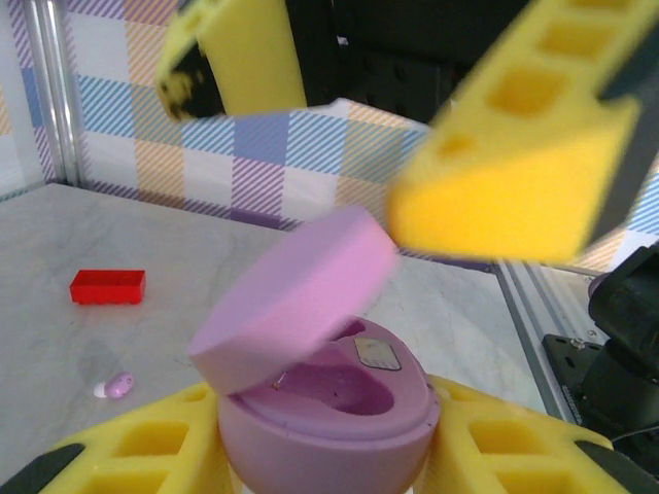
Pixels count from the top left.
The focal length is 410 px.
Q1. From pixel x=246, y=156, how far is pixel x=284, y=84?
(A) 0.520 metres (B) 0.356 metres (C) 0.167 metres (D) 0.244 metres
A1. (A)

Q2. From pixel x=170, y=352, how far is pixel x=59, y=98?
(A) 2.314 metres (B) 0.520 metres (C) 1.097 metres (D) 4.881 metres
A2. (B)

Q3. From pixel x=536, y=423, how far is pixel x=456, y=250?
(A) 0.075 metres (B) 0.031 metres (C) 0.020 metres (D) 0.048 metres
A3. (B)

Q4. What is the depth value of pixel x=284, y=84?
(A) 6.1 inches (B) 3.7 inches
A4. (A)

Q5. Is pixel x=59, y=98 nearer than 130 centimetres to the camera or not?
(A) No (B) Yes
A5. (B)

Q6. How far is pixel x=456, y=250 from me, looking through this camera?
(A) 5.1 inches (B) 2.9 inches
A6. (B)

